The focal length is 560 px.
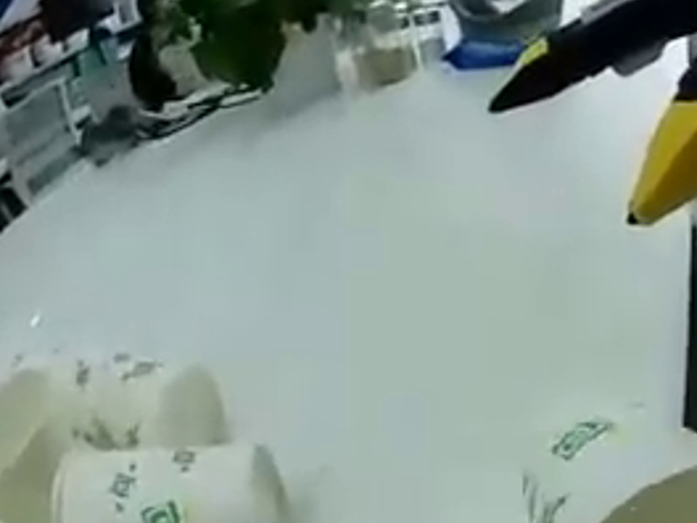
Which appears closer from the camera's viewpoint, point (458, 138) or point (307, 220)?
point (307, 220)

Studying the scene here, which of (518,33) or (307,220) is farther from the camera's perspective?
(518,33)

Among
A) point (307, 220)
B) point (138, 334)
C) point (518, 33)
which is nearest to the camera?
point (138, 334)

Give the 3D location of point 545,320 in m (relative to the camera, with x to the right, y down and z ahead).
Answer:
(0.102, 0.031, 0.277)

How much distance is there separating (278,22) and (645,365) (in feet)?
2.35

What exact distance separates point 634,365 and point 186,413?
21.6 centimetres

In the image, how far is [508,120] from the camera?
1.811 feet

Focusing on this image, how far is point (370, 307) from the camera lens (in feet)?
1.11

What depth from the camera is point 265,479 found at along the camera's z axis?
0.20m

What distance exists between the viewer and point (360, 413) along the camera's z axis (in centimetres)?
26.7

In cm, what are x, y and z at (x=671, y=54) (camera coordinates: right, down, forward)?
(42.6, -31.1, 65.6)

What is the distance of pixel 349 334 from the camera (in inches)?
12.76

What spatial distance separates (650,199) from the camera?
0.517ft

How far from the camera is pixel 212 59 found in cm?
82.8

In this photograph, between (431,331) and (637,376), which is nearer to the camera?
(637,376)

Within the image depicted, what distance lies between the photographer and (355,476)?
9.26 inches

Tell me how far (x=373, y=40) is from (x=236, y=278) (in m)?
0.52

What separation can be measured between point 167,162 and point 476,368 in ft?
2.42

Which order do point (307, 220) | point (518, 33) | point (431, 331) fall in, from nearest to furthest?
point (431, 331)
point (307, 220)
point (518, 33)

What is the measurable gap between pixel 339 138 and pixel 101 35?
393.7 centimetres

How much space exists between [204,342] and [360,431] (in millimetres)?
157

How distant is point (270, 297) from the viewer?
1.282 feet

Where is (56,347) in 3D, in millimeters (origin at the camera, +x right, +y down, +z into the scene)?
(-273, 64, 458)
